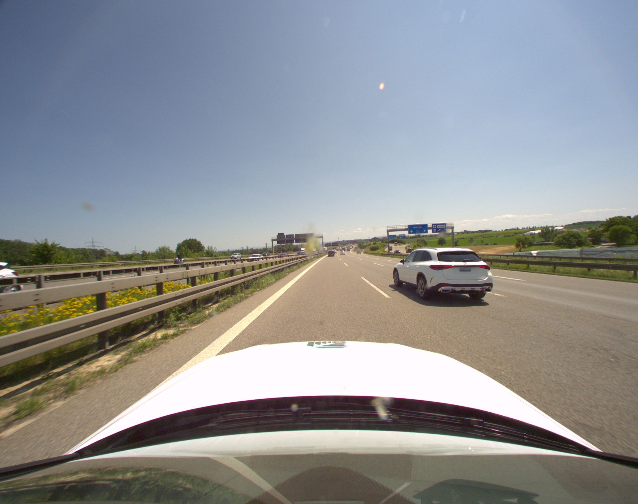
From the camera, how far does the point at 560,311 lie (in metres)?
5.82

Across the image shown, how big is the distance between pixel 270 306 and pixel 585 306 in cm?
854

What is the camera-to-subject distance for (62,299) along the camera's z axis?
3214 millimetres

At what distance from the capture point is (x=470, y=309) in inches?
243

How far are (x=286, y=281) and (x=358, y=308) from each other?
706cm

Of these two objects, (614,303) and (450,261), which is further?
(614,303)

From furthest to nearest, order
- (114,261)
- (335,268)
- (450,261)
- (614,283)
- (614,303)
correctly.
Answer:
(114,261), (335,268), (614,283), (614,303), (450,261)

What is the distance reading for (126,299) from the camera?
564cm

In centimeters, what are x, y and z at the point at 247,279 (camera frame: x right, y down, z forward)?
(-313, 120, 982)

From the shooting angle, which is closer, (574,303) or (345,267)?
(574,303)

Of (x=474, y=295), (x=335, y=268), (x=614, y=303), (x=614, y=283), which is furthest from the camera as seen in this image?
(x=335, y=268)

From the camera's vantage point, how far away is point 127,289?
14.0 ft

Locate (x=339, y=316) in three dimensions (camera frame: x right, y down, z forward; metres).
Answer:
(0.38, 1.55, 5.71)

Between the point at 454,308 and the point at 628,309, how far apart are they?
161 inches

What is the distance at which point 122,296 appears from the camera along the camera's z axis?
6449 millimetres

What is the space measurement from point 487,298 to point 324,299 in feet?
14.6

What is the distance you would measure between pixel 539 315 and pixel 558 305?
5.47ft

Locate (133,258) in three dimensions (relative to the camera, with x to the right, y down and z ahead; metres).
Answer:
(-30.54, 1.28, 38.31)

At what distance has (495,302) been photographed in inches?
260

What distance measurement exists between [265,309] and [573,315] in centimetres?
739

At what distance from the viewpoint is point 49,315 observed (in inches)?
177

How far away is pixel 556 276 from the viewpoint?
1328cm

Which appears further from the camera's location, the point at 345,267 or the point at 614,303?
the point at 345,267
